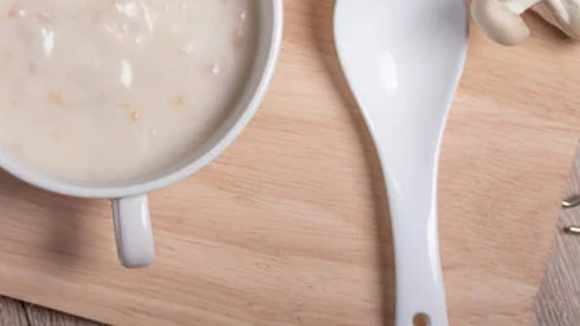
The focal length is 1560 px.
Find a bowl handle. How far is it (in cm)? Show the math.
Location: (133, 231)
Endpoints: (130, 197), (137, 266)
Span in pixels = √((137 − 130)² + (266 − 197)²) = 69 px
Actual span ≈ 2.2 cm
Distance from the camera = focal length × actual span / span in pixels = 1560 × 2.2 / 69 = 49.7 cm
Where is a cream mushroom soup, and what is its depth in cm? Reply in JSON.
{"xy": [101, 22], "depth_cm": 50.5}
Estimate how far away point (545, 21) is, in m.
0.546
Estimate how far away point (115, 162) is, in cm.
50.5
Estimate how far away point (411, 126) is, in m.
0.539
